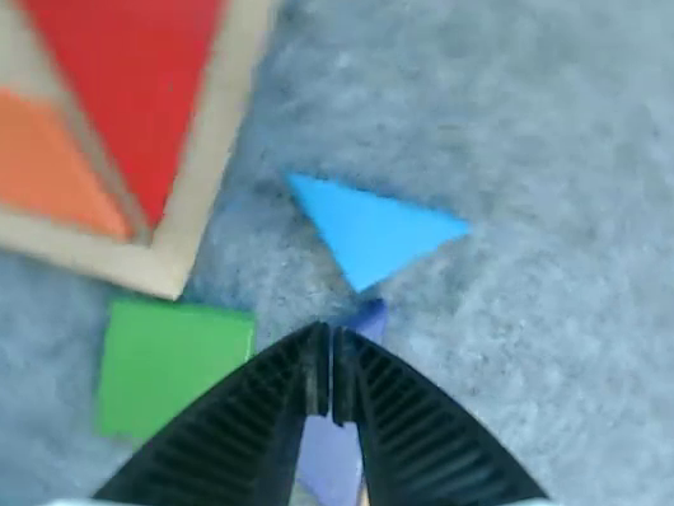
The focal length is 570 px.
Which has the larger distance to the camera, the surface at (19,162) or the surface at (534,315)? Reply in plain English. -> The surface at (534,315), by depth.
